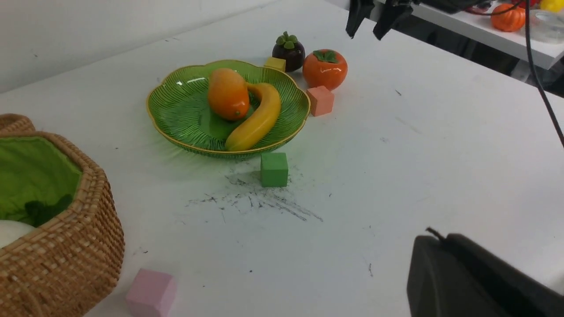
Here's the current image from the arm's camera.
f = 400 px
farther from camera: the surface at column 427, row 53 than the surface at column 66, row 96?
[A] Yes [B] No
[A]

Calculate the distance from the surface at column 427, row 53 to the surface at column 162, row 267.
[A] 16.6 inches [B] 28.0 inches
[B]

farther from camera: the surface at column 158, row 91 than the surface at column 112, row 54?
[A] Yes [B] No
[B]

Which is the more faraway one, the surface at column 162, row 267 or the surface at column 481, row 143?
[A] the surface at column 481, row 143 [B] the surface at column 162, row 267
[A]

